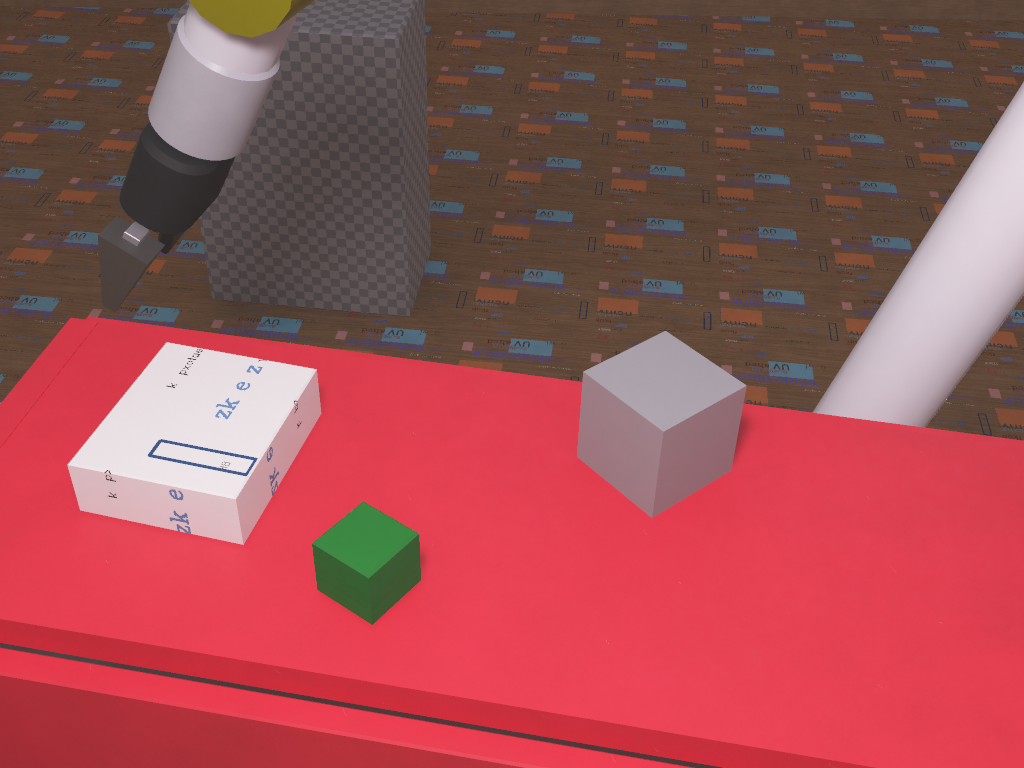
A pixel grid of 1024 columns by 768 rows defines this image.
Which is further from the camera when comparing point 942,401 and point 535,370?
point 535,370

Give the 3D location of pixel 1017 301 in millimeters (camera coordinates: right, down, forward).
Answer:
(266, -43, 636)

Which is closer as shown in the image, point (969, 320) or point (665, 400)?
point (665, 400)

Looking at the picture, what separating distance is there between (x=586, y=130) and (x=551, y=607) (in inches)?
109.06

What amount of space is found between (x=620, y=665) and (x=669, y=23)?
11.454 ft

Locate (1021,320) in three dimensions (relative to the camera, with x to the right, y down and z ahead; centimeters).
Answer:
(105.5, -13.2, 250.1)

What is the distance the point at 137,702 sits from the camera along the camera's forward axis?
448 millimetres

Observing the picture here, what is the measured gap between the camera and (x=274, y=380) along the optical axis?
1.716 feet

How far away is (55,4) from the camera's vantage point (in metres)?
3.685

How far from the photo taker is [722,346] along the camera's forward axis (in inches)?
94.85

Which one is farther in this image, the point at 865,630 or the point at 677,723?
the point at 865,630

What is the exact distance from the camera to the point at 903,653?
44.8 cm

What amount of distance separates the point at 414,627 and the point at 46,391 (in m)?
0.224

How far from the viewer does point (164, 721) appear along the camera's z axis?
1.483 ft

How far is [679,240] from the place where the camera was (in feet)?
8.912

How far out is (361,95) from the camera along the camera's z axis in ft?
7.104

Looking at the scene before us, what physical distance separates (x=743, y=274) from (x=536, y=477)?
7.120 ft

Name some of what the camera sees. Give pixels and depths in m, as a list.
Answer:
- box (198, 442): 0.491 m
